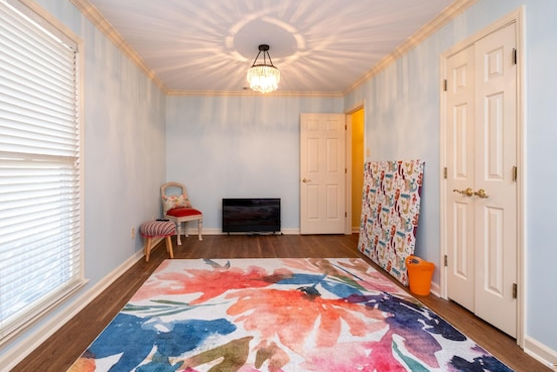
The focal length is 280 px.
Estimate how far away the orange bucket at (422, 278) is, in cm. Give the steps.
Edges: (419, 257), (419, 296)
Real span ≈ 36.0 cm
Span in the image = 296 - 257 = 39 px
Depth = focal length × real span / span in the image = 280 × 36.0 / 39 = 258.5 cm
